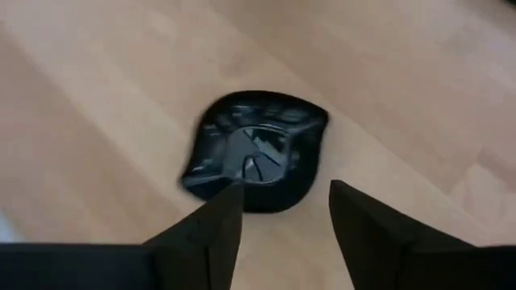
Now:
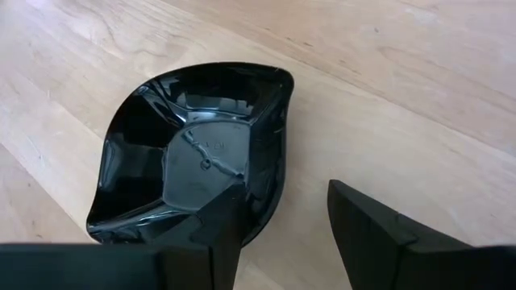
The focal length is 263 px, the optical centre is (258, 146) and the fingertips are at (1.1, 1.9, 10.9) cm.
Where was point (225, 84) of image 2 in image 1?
[283, 109]
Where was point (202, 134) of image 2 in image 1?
[258, 134]
